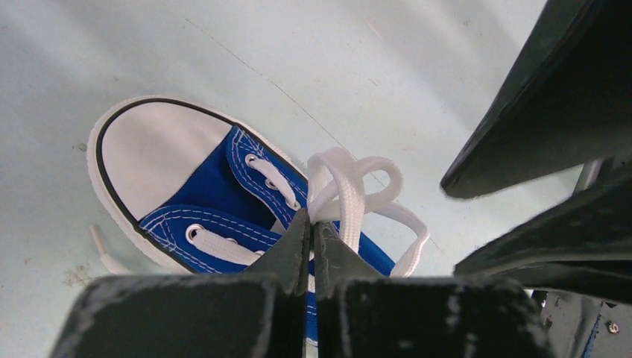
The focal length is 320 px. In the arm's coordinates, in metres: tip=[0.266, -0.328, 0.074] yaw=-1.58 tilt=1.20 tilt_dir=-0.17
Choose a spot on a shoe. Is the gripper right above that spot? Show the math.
Shoe: at (203, 190)
Where the gripper would land: (312, 217)
Offset right in the picture ~ -0.048 m
Offset up in the picture ~ 0.015 m
Picture right, in the arm's axes = (cos(yaw), sin(yaw)) = (cos(-1.58), sin(-1.58)) = (-0.009, -1.000)
Picture up, in the arm's axes = (-sin(yaw), cos(yaw)) = (1.000, -0.009)
Move = offset right * picture right + offset up * picture up = -0.048 * (-0.009, -1.000) + 0.015 * (1.000, -0.009) = (0.015, 0.048) m
Goal = tip + move = (0.266, -0.328) + (0.015, 0.048) = (0.281, -0.280) m
Length of the move = sqrt(0.015**2 + 0.048**2) = 0.050 m
Lined up (within 0.02 m)? 0.050 >= 0.02, so no
